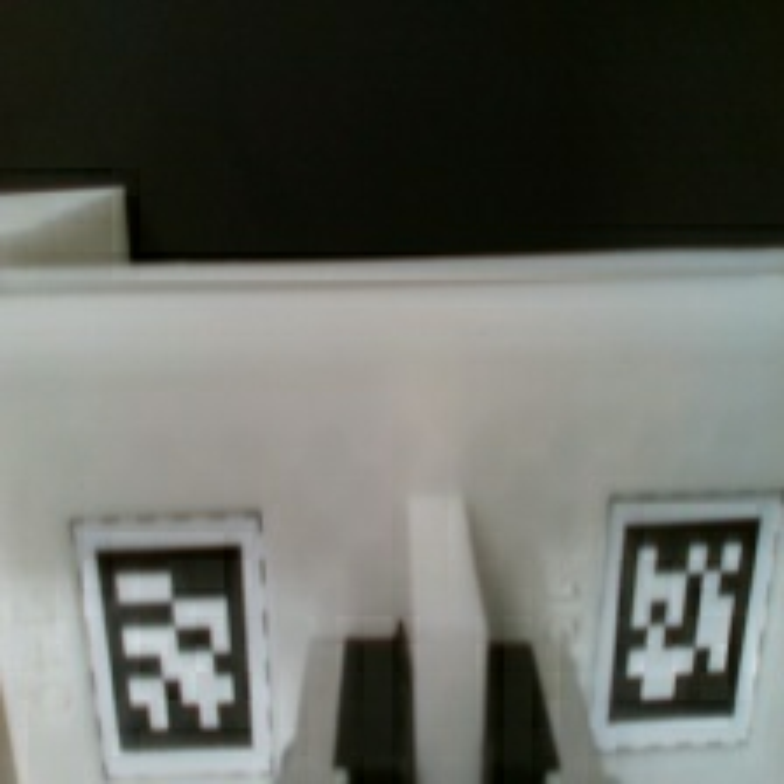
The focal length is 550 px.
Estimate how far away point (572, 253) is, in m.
0.14
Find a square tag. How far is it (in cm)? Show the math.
Location: (176, 607)
Edges: (90, 649), (268, 641)
Apparent size = √((268 − 90)² + (649 − 641)²) = 178 px
Real size ≈ 3.5 cm
Distance = focal length × real size ÷ apparent size = 550 × 3.5 ÷ 178 = 10.8 cm
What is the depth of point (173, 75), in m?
0.12
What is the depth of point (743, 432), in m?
0.11
